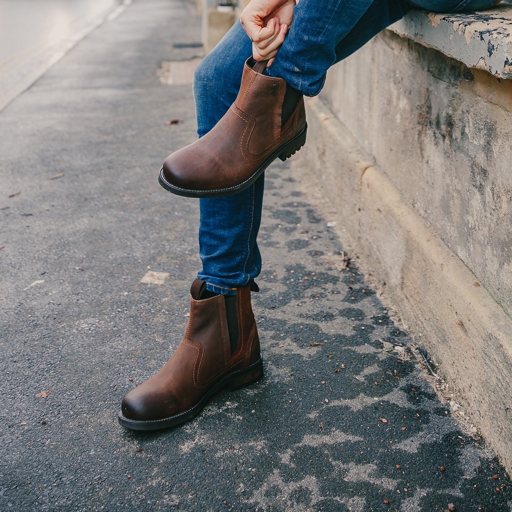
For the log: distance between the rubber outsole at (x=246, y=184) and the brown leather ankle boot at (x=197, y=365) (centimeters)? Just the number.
37.3
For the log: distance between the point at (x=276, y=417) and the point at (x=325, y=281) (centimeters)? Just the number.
56.3
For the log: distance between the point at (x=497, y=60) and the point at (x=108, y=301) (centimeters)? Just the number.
106.6
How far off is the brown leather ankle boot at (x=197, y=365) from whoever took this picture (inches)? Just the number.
61.8
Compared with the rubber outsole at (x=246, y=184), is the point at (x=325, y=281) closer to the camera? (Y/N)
N
